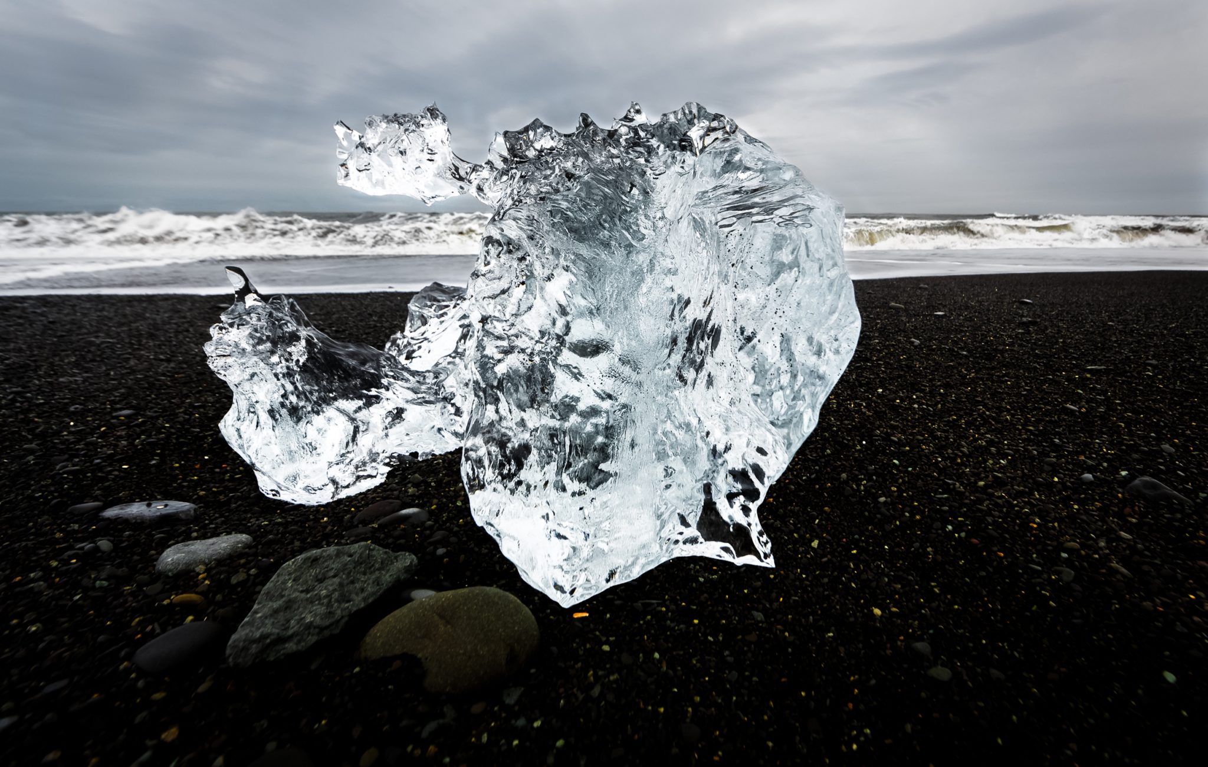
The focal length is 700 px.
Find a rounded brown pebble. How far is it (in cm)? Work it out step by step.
Pixel: (458, 636)
Endpoints: (361, 642), (538, 632)
Size in the image = √((538 - 361)² + (642 - 632)²) = 177 px
Physical size ≈ 12.4 cm
Distance = focal length × physical size / size in the image = 700 × 12.4 / 177 = 49.0 cm
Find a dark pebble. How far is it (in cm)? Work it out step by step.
Pixel: (180, 646)
Endpoints: (134, 663), (225, 631)
Size in the image = √((225 - 134)² + (663 - 631)²) = 96 px
Physical size ≈ 6.7 cm
Distance = focal length × physical size / size in the image = 700 × 6.7 / 96 = 48.9 cm
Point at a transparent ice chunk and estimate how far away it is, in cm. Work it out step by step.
Pixel: (579, 344)
Endpoints: (226, 422), (849, 291)
Size in the image = √((849 - 226)² + (422 - 291)²) = 637 px
Physical size ≈ 55.3 cm
Distance = focal length × physical size / size in the image = 700 × 55.3 / 637 = 60.8 cm
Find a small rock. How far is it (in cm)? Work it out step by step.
Pixel: (314, 599)
Endpoints: (227, 652), (406, 553)
Size in the image = √((406 - 227)² + (652 - 553)²) = 205 px
Physical size ≈ 15.2 cm
Distance = focal length × physical size / size in the image = 700 × 15.2 / 205 = 51.9 cm
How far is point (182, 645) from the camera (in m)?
0.485
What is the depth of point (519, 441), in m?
0.585
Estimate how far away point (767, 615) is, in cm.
53.6
